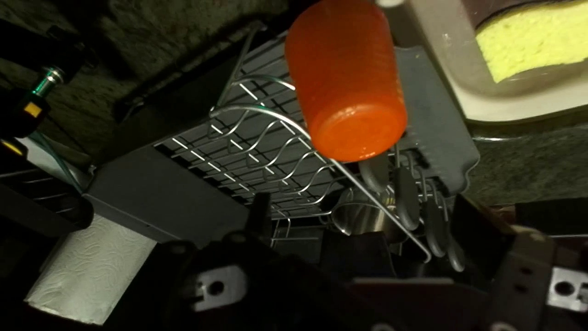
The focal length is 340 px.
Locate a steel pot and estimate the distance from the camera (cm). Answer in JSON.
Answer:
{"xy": [363, 214], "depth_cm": 39.6}

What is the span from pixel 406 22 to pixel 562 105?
0.181 metres

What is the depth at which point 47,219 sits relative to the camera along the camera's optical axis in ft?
0.842

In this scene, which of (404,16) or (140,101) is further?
(140,101)

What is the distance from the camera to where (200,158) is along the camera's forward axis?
478 millimetres

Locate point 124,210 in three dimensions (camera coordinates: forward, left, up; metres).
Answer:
(0.413, 0.210, -0.054)

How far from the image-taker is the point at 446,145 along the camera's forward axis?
35.5 centimetres

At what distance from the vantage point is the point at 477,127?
1.212ft

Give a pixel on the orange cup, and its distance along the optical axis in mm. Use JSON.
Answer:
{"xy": [347, 78], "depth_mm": 178}

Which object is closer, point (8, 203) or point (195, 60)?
point (8, 203)

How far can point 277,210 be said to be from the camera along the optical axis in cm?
56.1

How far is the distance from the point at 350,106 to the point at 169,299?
0.415 ft

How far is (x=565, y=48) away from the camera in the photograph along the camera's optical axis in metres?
0.295

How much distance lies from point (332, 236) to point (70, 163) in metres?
0.616

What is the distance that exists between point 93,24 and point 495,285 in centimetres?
43.4

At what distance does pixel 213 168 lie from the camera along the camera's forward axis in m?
0.491

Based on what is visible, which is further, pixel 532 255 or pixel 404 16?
pixel 404 16

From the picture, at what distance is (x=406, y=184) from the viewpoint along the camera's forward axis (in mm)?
288

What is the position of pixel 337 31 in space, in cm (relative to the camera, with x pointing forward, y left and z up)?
(19.2, -2.3, 7.7)
